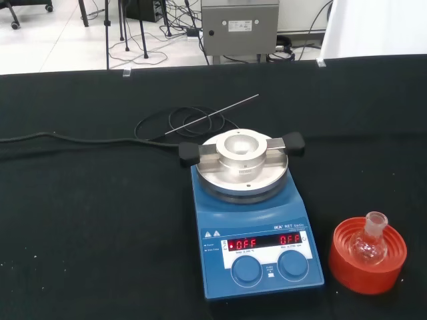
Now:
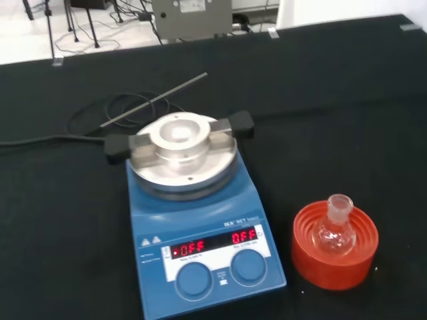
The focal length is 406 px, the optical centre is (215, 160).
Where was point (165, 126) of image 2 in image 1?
[229, 139]
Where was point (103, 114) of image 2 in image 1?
[166, 123]
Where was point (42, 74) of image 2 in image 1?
[114, 83]
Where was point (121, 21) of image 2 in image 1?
[169, 35]
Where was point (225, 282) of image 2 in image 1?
[273, 275]
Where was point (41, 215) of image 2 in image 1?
[116, 205]
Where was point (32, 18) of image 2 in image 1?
[87, 25]
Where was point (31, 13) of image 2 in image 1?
[86, 20]
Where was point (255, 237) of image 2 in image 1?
[300, 241]
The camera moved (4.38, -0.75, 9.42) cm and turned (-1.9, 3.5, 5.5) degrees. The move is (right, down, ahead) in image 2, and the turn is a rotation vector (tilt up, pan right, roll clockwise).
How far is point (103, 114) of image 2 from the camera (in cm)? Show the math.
In image 1: (166, 123)
Lens distortion: small
With the camera's turn undone = (166, 123) rotated by (1.9, -3.5, -5.5) degrees = (136, 115)
Parallax in x = 136 - 103 = 33 px
Pixels from centre = 136 - 215 = -79 px
Depth = (focal length * move right - pixels from centre * move ahead) / parallax = (406 * 4.38 - (-79) * 9.42) / 33 = (1778.28 - (-744.18)) / 33 = 2522.46 / 33 = 76.4 cm
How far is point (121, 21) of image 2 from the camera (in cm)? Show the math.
In image 1: (169, 35)
Lens distortion: small
With the camera's turn undone = (169, 35) rotated by (1.9, -3.5, -5.5) degrees = (130, 25)
Parallax in x = 130 - 121 = 9 px, too small to triangulate
Estimated depth ~ 283.7 cm
